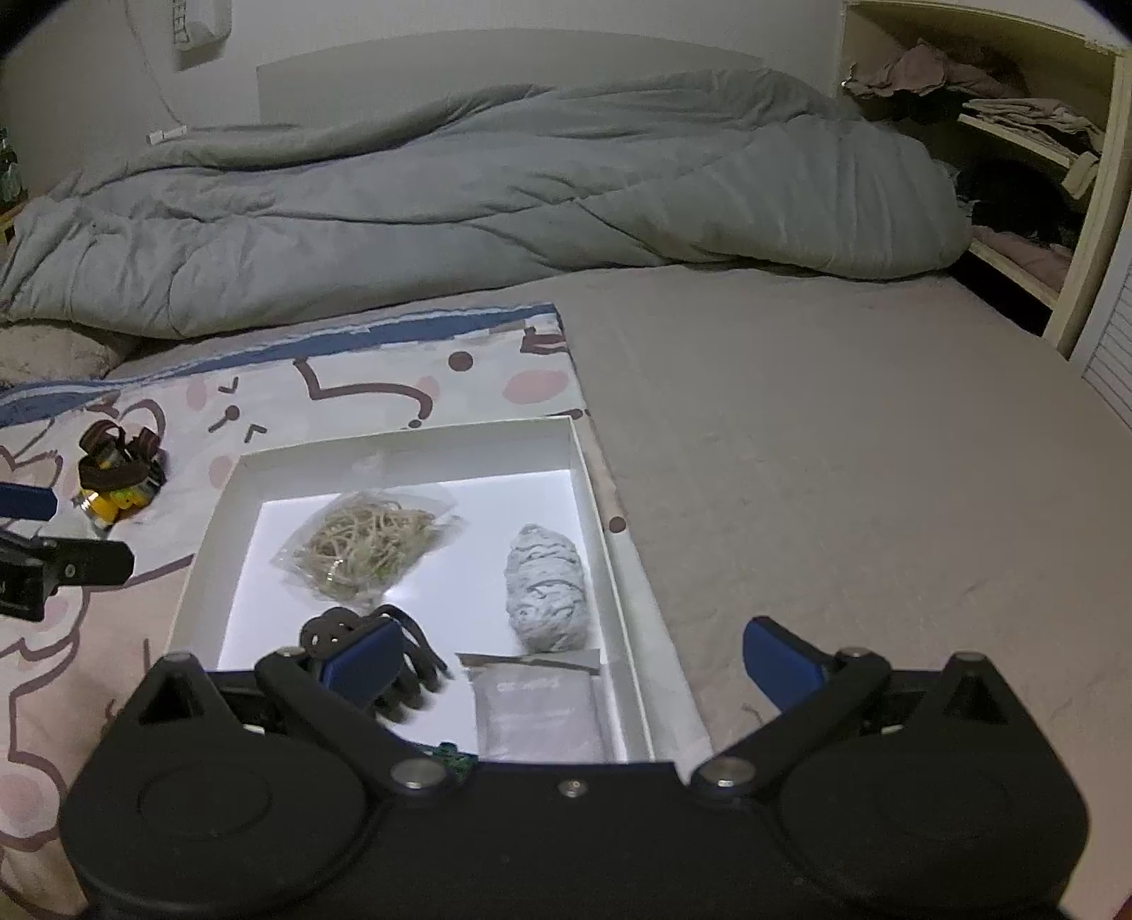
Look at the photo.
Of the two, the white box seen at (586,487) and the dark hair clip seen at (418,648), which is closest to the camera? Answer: The white box seen at (586,487) and the dark hair clip seen at (418,648) differ in depth, and the closer of them is the dark hair clip.
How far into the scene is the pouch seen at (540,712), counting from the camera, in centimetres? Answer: Seen from the camera, the pouch seen at (540,712) lies at a depth of 25.5 centimetres.
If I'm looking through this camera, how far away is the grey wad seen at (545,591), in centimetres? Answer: Seen from the camera, the grey wad seen at (545,591) lies at a depth of 28.9 centimetres.
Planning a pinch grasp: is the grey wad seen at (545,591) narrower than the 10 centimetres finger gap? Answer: Yep
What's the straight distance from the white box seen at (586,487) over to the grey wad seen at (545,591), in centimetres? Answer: Straight-line distance, the white box seen at (586,487) to the grey wad seen at (545,591): 8.2 centimetres.
